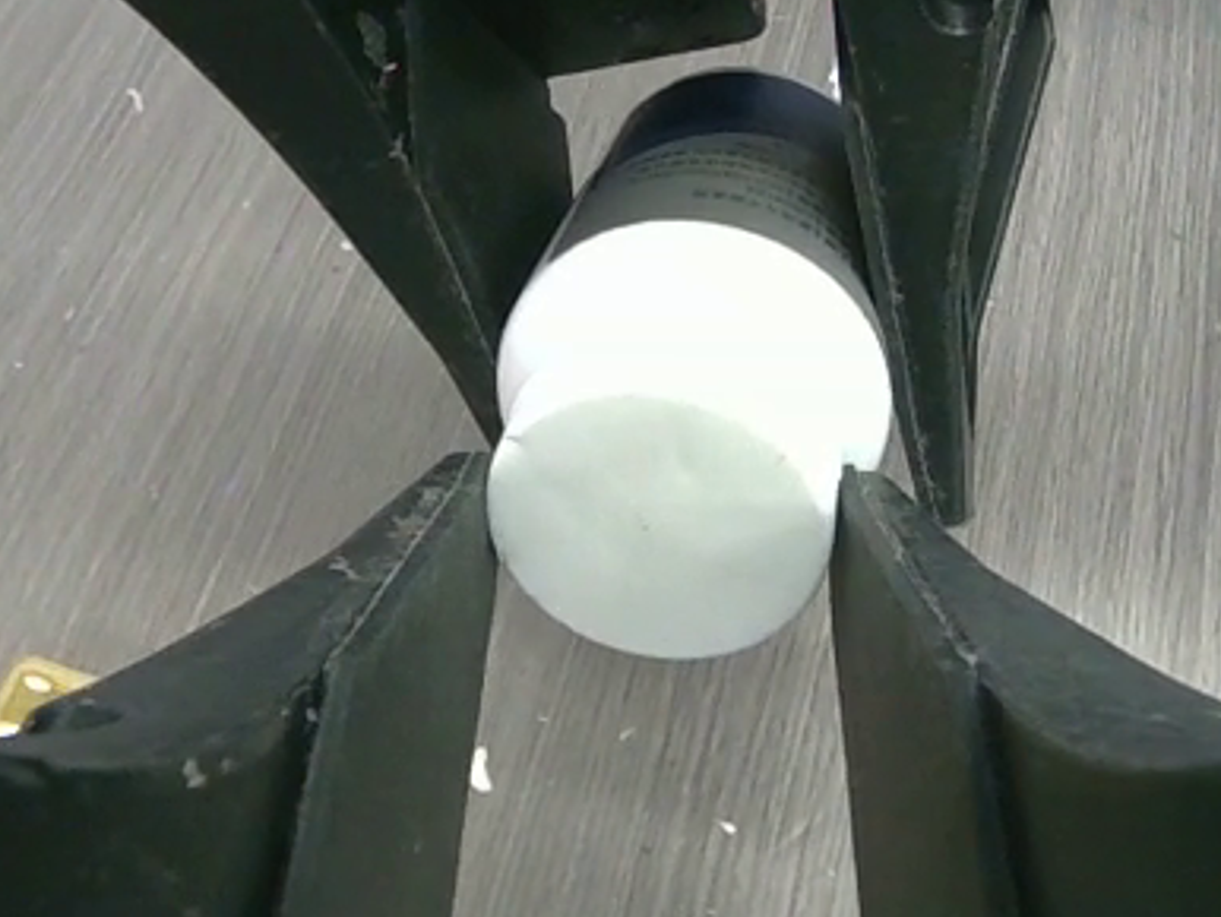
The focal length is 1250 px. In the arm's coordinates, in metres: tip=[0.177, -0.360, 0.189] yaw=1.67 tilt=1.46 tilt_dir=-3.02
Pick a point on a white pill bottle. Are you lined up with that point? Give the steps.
White pill bottle: at (691, 365)
Where the gripper would land if lowered straight down: (656, 488)
Gap right in the picture ~ 0.007 m
Gap up in the picture ~ 0.002 m
Picture right, in the arm's axes = (cos(yaw), sin(yaw)) = (cos(1.67), sin(1.67)) = (-0.099, 0.995)
Picture up, in the arm's axes = (-sin(yaw), cos(yaw)) = (-0.995, -0.099)
Move = gap right * picture right + gap up * picture up = 0.007 * (-0.099, 0.995) + 0.002 * (-0.995, -0.099) = (-0.003, 0.007) m
Goal = tip + move = (0.177, -0.360) + (-0.003, 0.007) = (0.174, -0.353) m
Length of the move = sqrt((-0.003)**2 + 0.007**2) = 0.008 m
Lined up (within 0.02 m)? 0.008 < 0.02, so yes
